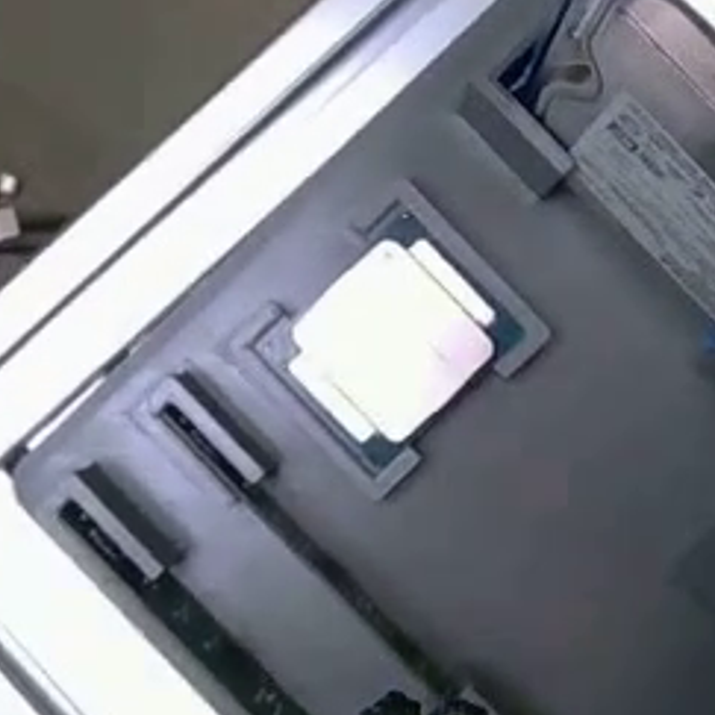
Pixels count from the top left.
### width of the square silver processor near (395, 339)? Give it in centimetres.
4.9

